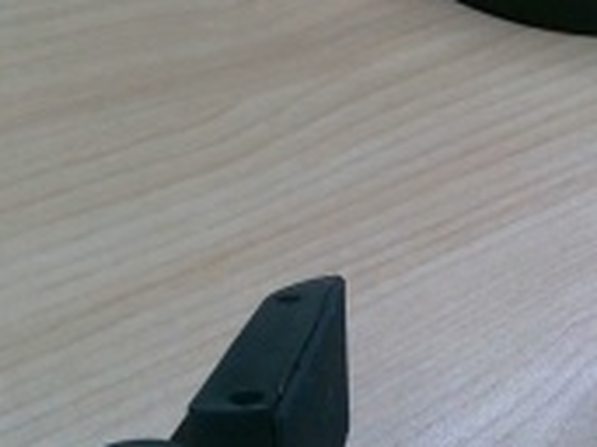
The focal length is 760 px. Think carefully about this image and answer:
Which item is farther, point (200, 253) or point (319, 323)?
point (200, 253)

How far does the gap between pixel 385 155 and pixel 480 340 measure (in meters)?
0.062

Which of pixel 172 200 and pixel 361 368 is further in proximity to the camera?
pixel 172 200

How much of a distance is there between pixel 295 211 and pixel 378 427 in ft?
0.204

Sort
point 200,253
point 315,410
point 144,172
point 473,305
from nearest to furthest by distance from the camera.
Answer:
point 315,410, point 473,305, point 200,253, point 144,172

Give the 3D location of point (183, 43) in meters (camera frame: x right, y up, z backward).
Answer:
(-0.032, 0.052, -0.238)

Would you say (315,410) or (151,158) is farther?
(151,158)

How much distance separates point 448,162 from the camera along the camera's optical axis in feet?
0.625

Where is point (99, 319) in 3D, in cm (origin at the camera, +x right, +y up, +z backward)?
(-4.0, -2.0, -16.7)

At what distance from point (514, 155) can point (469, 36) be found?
0.055 meters

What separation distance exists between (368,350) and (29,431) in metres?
0.065

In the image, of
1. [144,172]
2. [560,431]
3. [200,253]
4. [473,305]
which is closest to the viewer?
[560,431]

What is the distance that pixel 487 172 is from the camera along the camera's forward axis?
0.186m

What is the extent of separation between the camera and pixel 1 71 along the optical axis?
236 millimetres

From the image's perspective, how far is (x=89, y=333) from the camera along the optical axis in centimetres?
16.5

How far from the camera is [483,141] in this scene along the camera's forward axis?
195 mm

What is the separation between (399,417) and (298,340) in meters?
0.065

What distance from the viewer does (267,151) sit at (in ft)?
0.657

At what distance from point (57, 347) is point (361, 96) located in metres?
0.102

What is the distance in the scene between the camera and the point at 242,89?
0.723ft

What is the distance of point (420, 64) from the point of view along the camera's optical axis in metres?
0.221

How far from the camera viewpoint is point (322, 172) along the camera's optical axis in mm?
192

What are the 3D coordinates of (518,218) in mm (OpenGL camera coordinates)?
(52, 2, -174)
